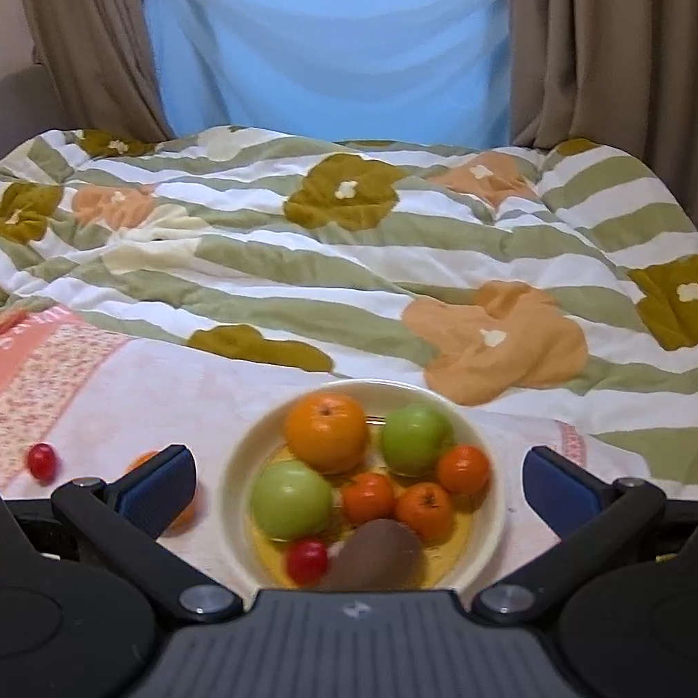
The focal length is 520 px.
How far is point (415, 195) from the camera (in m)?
0.932
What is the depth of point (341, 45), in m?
1.340
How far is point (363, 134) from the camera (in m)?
1.479
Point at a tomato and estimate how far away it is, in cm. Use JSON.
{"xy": [307, 556], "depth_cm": 29.3}
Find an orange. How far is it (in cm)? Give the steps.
Pixel: (326, 432)
Edges: (292, 407), (364, 454)
Span in the image = sqrt((364 - 292)**2 + (454 - 407)**2) = 86 px
Real span ~ 6.2 cm
Depth = focal length * real span / span in the image = 520 * 6.2 / 86 = 37.5 cm
